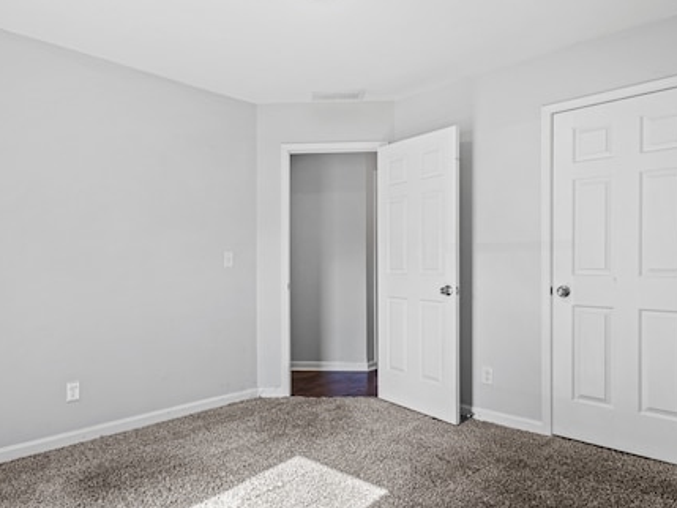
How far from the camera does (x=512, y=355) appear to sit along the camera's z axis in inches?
132

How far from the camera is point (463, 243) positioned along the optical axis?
3.63m

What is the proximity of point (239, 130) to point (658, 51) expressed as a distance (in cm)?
274

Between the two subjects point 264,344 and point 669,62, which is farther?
point 264,344

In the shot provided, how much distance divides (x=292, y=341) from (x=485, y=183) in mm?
2702

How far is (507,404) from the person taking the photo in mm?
3348

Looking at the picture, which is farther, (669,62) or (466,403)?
(466,403)

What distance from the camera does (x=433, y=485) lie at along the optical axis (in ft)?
7.68

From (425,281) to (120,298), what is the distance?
7.06ft

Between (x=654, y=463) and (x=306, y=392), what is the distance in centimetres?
244

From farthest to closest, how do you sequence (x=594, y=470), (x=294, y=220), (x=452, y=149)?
(x=294, y=220) → (x=452, y=149) → (x=594, y=470)

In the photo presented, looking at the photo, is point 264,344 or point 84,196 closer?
point 84,196

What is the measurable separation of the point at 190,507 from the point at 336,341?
124 inches

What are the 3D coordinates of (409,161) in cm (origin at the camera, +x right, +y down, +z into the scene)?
(52, -69, 370)

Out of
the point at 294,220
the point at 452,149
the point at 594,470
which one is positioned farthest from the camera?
the point at 294,220

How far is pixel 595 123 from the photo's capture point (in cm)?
305

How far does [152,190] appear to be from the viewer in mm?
3236

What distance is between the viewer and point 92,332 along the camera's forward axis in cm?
288

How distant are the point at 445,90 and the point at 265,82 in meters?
1.34

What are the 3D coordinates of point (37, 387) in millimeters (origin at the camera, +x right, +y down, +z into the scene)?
(-1782, 788, 2614)

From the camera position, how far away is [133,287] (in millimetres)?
3107

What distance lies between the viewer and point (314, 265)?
524 centimetres

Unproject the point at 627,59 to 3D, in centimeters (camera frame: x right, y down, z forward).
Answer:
(164, -111, 295)
